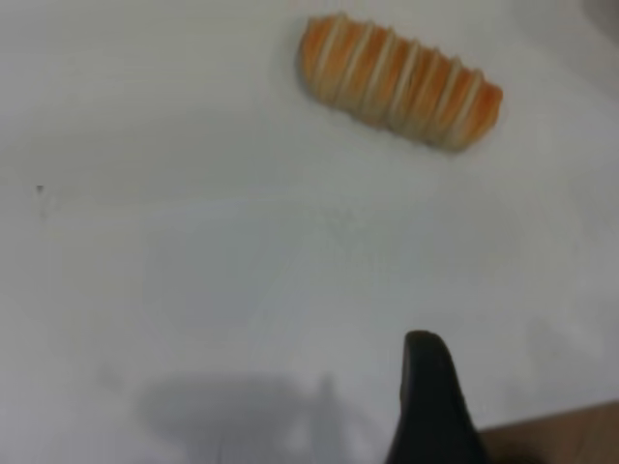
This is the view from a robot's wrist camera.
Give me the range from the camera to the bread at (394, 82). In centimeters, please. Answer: Its depth is about 36.6 centimeters.
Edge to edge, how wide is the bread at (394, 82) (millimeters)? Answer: That'd be about 58 millimeters.
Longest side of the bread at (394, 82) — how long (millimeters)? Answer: 133 millimeters end to end.
